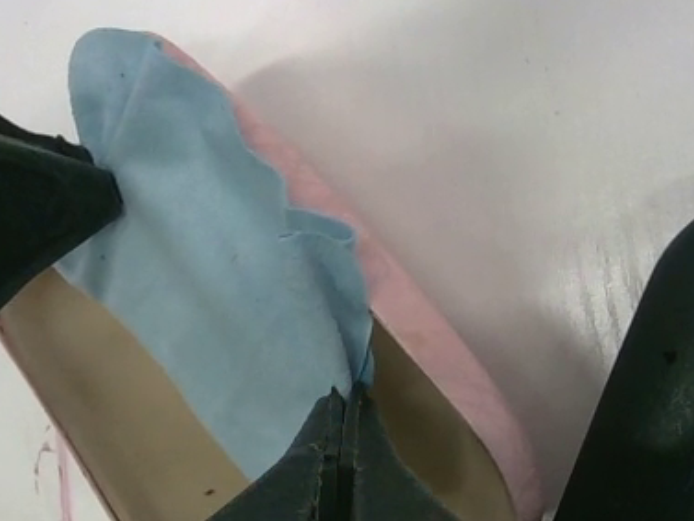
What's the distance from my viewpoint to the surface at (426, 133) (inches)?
Its depth is about 7.4 in.

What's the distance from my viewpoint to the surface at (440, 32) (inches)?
Its depth is about 7.4 in.

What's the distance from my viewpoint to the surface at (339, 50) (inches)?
Its depth is about 8.1 in.

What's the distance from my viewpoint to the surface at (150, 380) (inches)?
Its depth is about 7.5 in.

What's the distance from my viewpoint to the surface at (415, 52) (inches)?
Its depth is about 7.6 in.

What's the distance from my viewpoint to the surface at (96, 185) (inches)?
Its depth is about 6.6 in.

